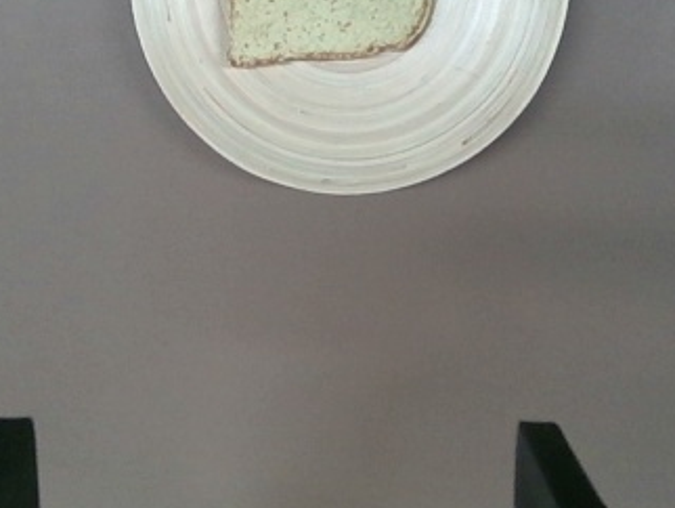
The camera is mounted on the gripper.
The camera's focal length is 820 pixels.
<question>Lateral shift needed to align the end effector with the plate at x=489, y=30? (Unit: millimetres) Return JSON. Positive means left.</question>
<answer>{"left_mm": -123}</answer>
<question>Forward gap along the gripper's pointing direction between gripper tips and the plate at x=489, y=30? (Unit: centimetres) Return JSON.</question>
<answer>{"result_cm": 41.6}</answer>
